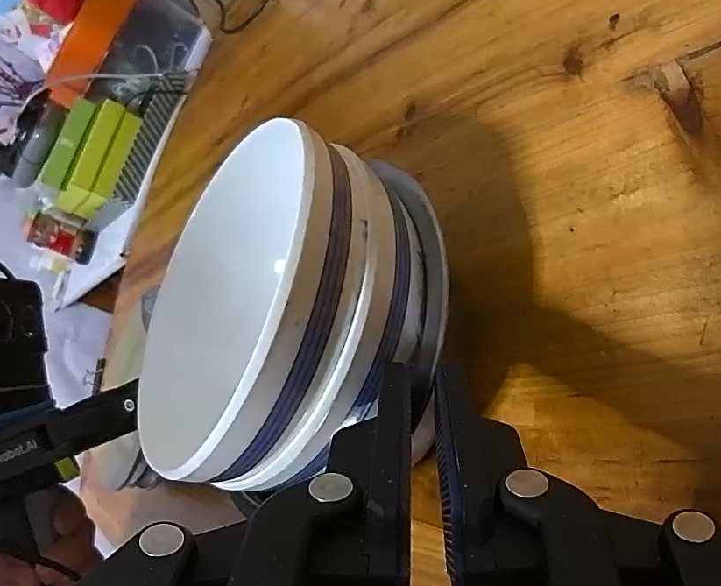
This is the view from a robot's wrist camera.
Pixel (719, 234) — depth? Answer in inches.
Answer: It's about 5 inches away.
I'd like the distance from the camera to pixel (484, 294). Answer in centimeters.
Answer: 18 centimeters.
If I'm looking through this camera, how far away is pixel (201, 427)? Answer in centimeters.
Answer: 16 centimeters.
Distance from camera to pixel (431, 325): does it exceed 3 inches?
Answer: Yep.
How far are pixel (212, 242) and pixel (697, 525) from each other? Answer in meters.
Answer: My estimate is 0.17 meters.
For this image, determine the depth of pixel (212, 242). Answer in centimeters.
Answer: 19 centimeters or so.
